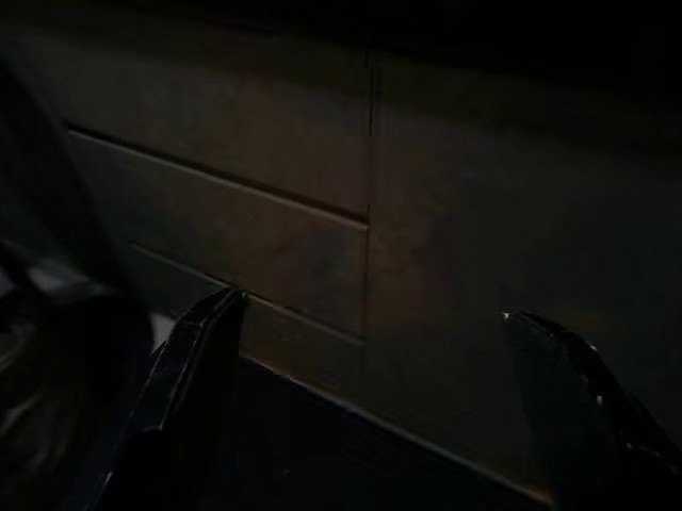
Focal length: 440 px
Query: Looking at this photo, what's the depth of pixel column 432, row 249 (inches)? A rough figure will do. Just the number.
Result: 17
Query: Pixel column 607, row 273 — depth (inches)? A rough figure will do. Just the number.
Result: 14
Query: Can you tell how far pixel column 299, row 270 is from the camera (inches)? A rough figure will do. Just the number.
Result: 23
Query: Estimate the camera's range to pixel column 37, row 317. Answer in inches. A rough figure will do. Just the number.
Result: 32
Query: Tell me how far into the scene pixel column 357, row 307 sits, measured from the camera. Answer in inches. A rough figure will do. Just the number.
Result: 22
Query: Camera-to-pixel column 438, row 110 range (inches)? A rough figure will do. Just the number.
Result: 13
